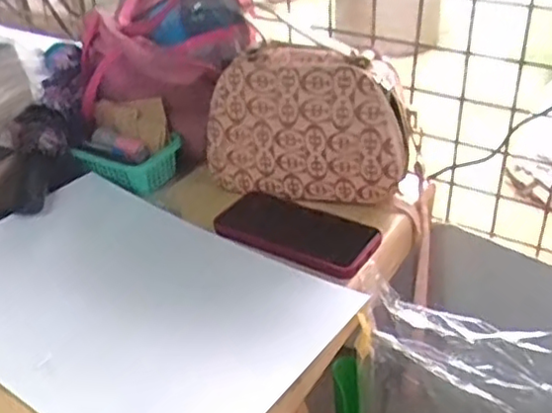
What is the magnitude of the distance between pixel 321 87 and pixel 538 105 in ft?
0.76

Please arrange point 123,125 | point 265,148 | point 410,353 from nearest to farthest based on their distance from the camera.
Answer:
1. point 410,353
2. point 265,148
3. point 123,125

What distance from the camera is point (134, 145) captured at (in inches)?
31.39

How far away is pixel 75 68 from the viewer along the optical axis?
850 millimetres

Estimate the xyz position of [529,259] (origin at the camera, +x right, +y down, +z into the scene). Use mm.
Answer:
(306, 64, 808)

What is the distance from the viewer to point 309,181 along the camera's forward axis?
29.45 inches

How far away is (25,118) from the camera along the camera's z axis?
31.12 inches

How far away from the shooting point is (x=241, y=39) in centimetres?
80.3

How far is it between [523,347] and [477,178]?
0.21 metres

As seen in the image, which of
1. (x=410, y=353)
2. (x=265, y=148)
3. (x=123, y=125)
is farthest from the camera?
(x=123, y=125)

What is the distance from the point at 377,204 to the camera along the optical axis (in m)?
0.73

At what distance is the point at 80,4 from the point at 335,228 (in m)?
0.57

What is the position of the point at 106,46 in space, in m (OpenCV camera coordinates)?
(-0.210, -0.198, 0.825)

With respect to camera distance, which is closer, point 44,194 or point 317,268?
point 317,268

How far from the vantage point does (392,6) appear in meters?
0.75

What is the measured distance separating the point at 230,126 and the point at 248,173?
6.1 cm

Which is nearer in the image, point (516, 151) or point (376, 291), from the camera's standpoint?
point (376, 291)

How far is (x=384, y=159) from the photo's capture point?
0.70m

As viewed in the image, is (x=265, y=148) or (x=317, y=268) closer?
(x=317, y=268)

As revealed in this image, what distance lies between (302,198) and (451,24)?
0.25 m

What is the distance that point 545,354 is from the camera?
682 mm

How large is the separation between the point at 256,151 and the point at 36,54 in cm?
25.8

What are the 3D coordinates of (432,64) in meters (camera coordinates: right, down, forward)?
(0.177, -0.160, 0.756)
